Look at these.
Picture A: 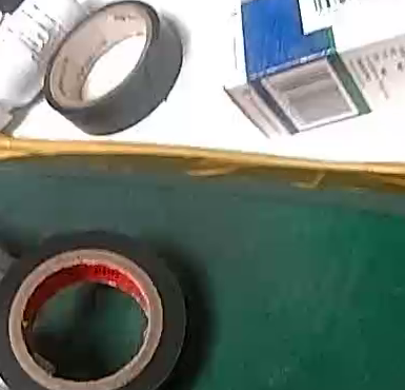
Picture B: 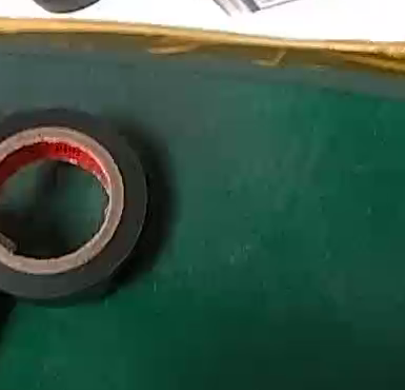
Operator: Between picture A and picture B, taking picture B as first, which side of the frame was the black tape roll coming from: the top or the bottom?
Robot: the top
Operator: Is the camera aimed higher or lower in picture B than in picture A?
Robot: lower
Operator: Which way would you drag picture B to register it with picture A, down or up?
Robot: down
